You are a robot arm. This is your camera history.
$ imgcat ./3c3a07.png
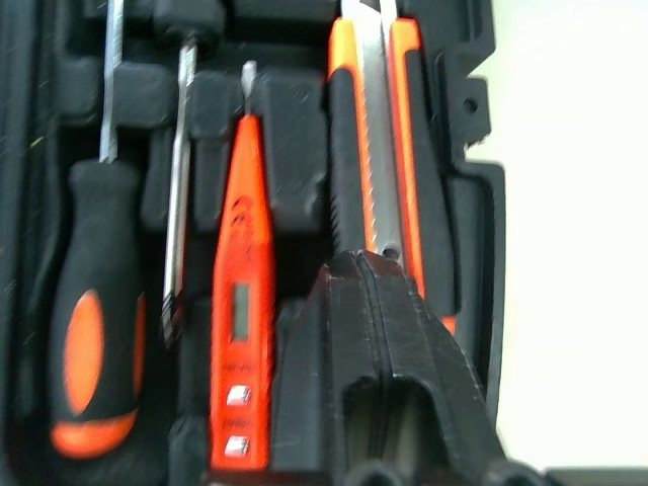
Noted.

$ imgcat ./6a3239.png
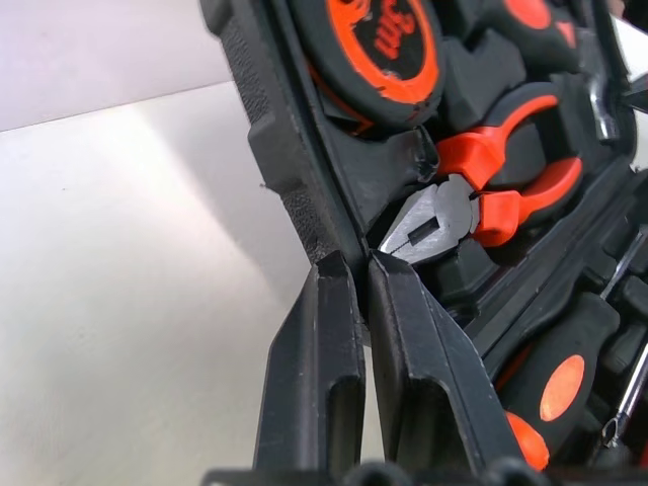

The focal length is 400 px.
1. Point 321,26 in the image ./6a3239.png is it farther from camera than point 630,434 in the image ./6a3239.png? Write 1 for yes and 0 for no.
0
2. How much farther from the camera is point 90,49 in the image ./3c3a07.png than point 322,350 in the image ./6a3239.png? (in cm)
5.9 centimetres
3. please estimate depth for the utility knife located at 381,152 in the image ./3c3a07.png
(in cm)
12.6 centimetres
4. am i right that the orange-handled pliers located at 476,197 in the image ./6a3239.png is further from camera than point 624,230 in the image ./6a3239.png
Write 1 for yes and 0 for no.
0
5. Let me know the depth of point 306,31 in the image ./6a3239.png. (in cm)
8.9 centimetres
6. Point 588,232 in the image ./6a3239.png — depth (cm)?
15.9 centimetres
